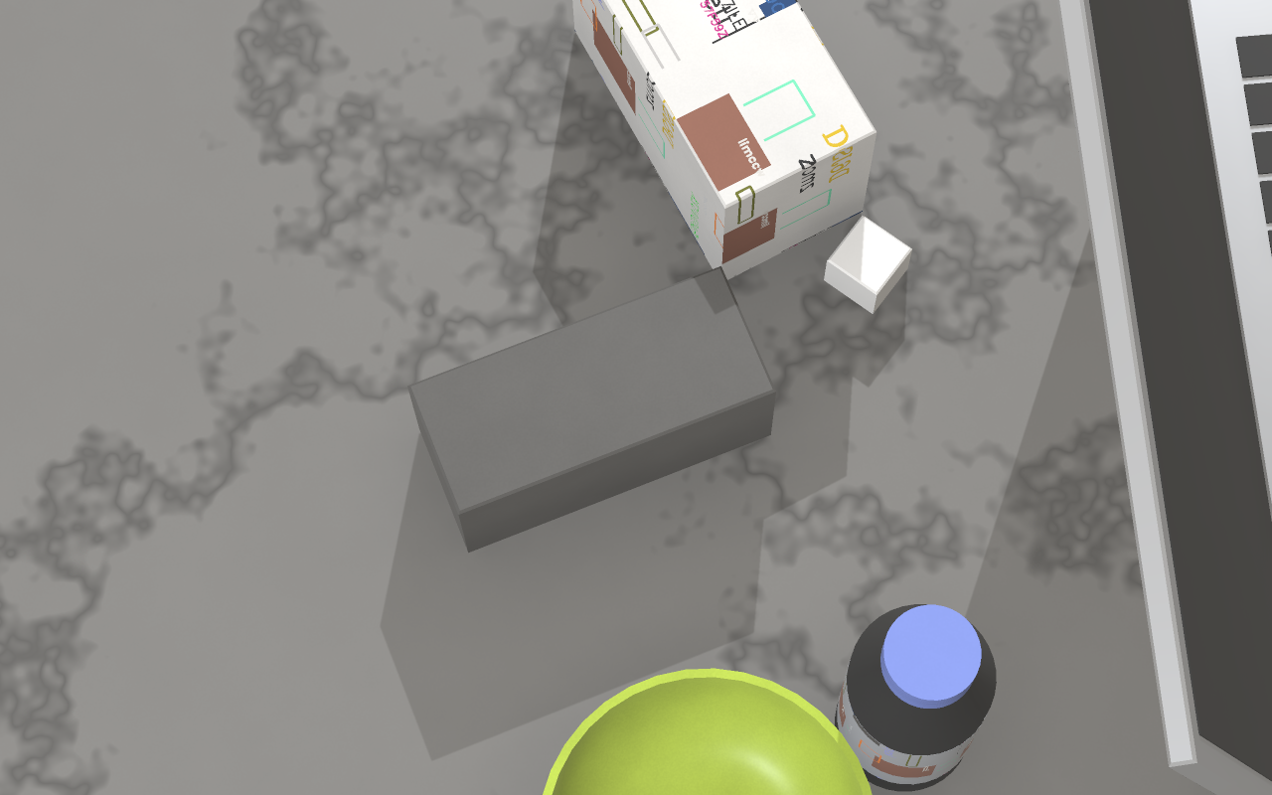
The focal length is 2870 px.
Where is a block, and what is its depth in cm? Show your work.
Location: (868, 264)
Opposite edges: (845, 294), (889, 234)
Span in pixels = sqrt((889 - 845)**2 + (294 - 234)**2) = 74 px
Physical span ~ 2.7 cm
Depth = focal length * physical span / span in pixels = 2870 * 2.7 / 74 = 104.7 cm
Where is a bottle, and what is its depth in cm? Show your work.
Location: (915, 696)
Opposite edges: (846, 674), (983, 720)
Span in pixels = sqrt((983 - 846)**2 + (720 - 674)**2) = 145 px
Physical span ~ 4.5 cm
Depth = focal length * physical span / span in pixels = 2870 * 4.5 / 145 = 89.1 cm
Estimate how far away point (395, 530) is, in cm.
101.3
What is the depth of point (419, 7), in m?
1.074
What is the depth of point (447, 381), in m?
0.974
